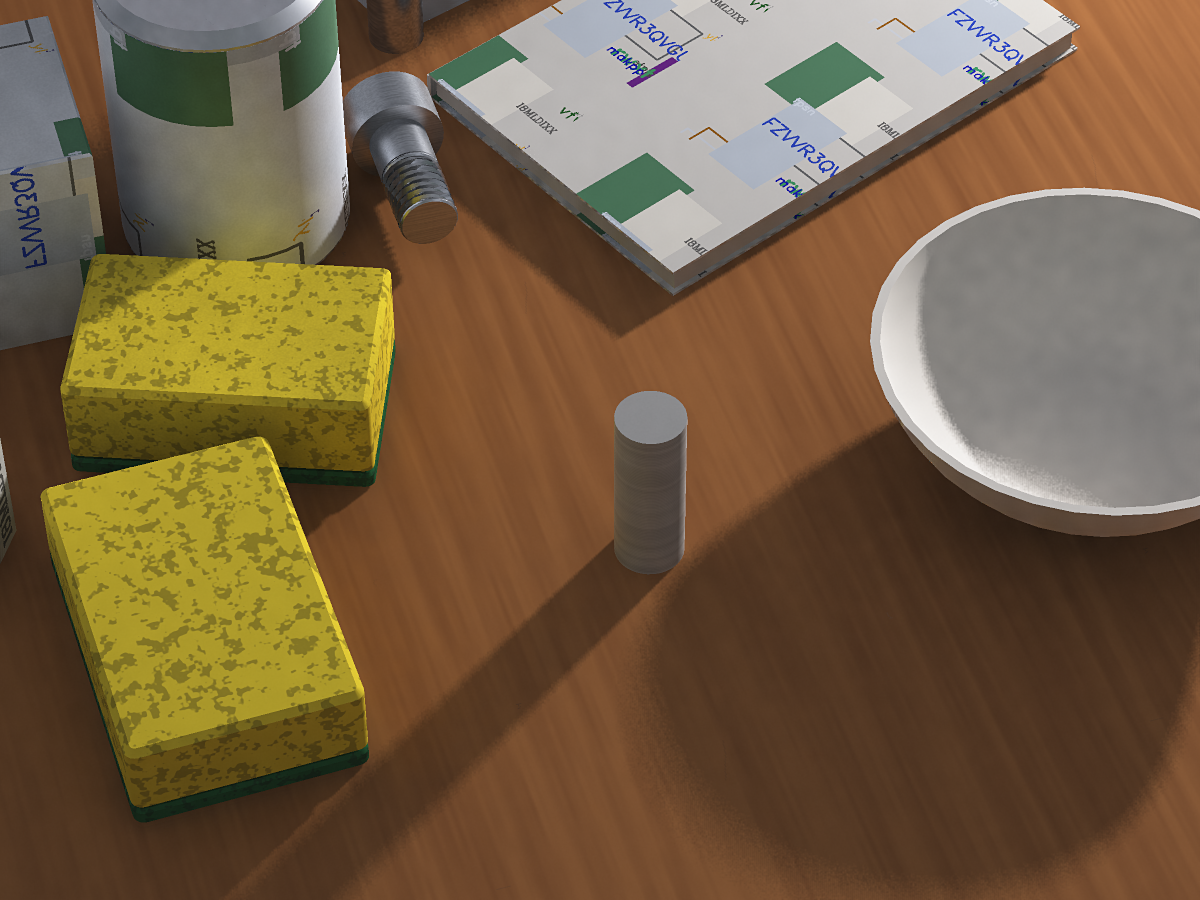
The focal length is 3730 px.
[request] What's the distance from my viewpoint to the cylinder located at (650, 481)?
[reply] Approx. 108.3 cm.
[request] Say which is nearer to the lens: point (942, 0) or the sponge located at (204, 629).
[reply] The sponge located at (204, 629).
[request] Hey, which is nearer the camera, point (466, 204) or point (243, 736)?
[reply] Point (243, 736).
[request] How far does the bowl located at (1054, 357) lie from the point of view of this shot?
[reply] Approx. 116.8 cm.
